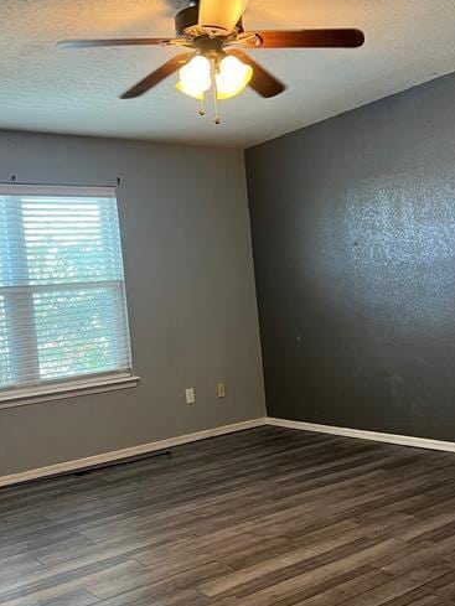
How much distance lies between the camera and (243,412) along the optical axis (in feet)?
18.4

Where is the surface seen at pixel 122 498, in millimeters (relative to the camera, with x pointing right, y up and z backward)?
(-606, -1130, -3904)

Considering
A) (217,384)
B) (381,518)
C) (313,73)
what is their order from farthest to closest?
(217,384) > (313,73) > (381,518)

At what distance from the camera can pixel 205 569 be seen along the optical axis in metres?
2.76

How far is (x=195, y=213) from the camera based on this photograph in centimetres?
543

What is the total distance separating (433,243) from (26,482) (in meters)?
3.07

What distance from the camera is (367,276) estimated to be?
474 centimetres

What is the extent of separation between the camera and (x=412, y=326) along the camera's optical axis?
4450mm

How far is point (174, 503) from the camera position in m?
3.72

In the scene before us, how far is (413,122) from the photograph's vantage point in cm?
434

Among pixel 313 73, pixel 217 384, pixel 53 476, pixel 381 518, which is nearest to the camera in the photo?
pixel 381 518

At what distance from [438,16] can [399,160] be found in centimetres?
135

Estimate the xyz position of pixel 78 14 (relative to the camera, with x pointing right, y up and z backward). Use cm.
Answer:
(-62, 120, -286)

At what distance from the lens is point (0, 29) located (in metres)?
2.96

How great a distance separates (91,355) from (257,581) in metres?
2.63

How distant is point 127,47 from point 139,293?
2.21 meters

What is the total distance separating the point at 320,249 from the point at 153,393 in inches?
65.6

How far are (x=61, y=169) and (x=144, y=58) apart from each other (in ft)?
5.34

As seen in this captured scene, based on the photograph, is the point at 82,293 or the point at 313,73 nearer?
the point at 313,73

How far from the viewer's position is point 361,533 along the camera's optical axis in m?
2.99

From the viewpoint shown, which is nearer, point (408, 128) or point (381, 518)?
point (381, 518)

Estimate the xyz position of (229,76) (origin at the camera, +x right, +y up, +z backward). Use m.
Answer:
(0.01, 0.94, -2.84)
